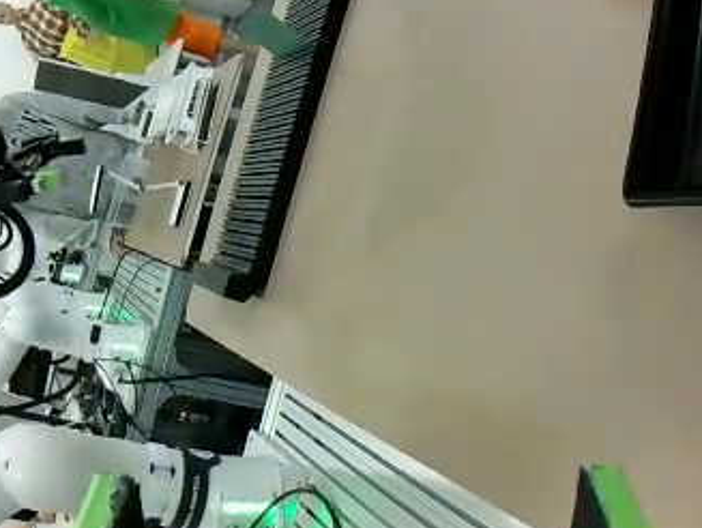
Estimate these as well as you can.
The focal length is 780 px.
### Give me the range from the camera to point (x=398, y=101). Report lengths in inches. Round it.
Somewhere near 29 in.

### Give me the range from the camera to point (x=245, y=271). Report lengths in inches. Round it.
Somewhere near 36 in.

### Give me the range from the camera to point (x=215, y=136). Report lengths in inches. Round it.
Somewhere near 78 in.

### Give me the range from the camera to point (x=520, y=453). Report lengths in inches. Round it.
Somewhere near 18 in.

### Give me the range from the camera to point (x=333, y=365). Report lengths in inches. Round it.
Somewhere near 28 in.

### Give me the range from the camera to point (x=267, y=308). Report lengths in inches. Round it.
Somewhere near 36 in.

